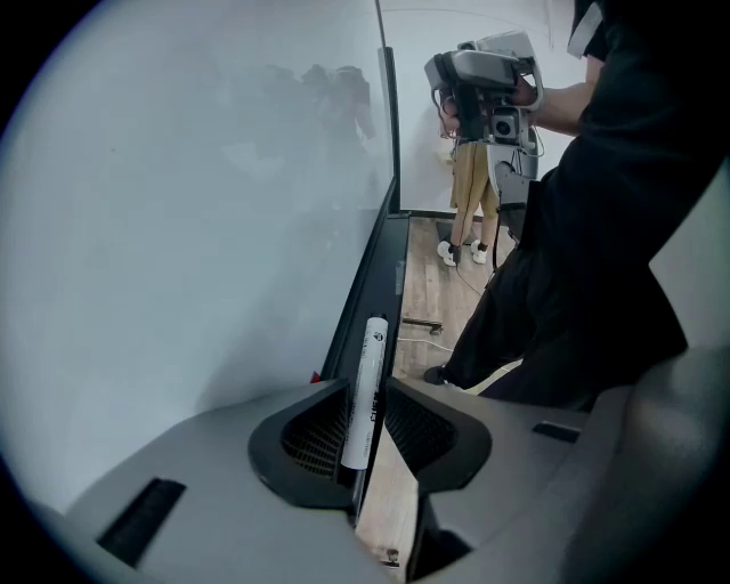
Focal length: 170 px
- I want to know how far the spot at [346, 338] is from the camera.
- Approx. 137 millimeters
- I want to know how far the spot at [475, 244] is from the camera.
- Approx. 1313 millimeters
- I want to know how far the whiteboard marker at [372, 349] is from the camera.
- Approx. 109 millimeters
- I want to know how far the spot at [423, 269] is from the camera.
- Approx. 1256 millimeters
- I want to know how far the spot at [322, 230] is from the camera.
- Approx. 107 millimeters
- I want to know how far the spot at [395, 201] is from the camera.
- Approx. 461 millimeters
